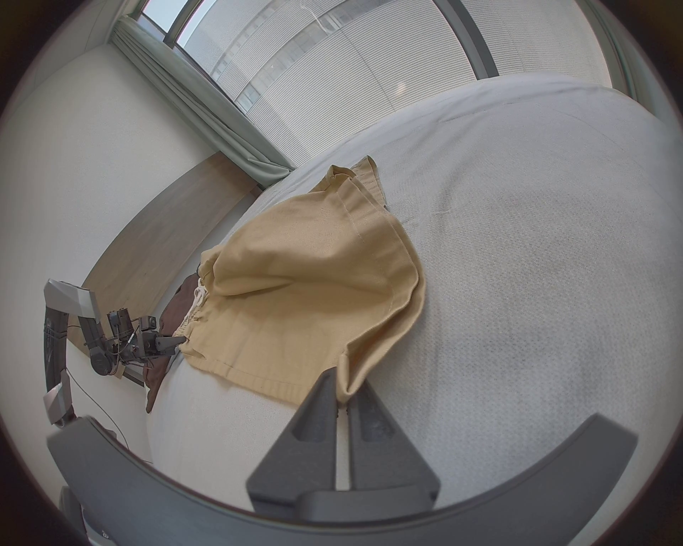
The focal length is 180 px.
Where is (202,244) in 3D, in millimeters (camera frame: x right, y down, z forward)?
(-816, -172, 923)

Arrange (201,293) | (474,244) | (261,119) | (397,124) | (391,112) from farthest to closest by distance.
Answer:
(261,119), (391,112), (397,124), (201,293), (474,244)

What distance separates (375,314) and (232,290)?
0.195 metres

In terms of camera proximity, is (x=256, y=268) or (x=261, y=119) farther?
(x=261, y=119)

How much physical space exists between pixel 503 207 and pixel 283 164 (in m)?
1.326

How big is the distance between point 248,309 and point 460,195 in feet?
0.796

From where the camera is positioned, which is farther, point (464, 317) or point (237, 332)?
point (237, 332)

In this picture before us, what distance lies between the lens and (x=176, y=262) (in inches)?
30.43

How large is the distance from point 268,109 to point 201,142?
56.2 centimetres

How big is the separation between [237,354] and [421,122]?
21.61 inches

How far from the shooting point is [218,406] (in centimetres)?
14.2

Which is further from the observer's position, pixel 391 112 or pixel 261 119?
pixel 261 119

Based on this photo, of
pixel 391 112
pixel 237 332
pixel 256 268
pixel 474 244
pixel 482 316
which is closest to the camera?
pixel 482 316

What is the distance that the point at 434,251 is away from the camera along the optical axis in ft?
0.363

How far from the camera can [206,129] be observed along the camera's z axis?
0.850 m

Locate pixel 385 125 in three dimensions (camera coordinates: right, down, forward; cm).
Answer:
(15.7, -52.5, 53.7)

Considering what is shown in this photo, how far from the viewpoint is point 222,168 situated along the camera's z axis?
1045 mm

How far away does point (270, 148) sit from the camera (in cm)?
101.9

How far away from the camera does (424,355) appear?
0.078 meters

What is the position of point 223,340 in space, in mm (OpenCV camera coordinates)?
(-143, 82, 194)

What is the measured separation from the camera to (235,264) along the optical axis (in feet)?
0.567

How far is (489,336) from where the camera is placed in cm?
6.4

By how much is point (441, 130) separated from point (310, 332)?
35.7cm
